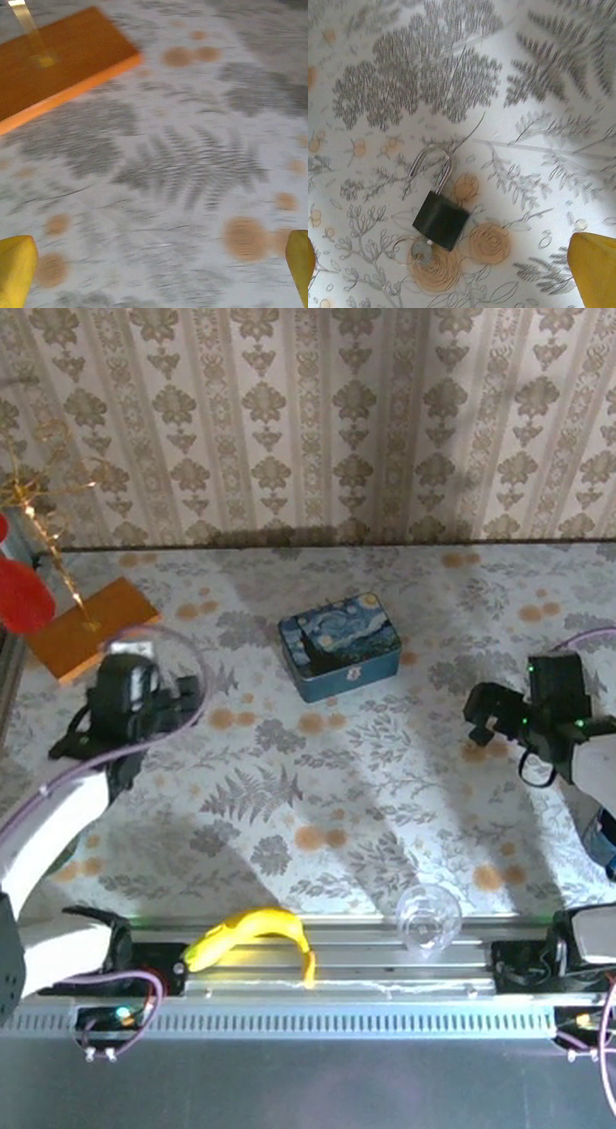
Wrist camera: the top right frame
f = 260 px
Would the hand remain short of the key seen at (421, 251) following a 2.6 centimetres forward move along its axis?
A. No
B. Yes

B.

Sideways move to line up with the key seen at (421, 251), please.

Left by 1.2 centimetres.

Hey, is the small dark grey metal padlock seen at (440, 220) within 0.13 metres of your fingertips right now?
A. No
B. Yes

B.

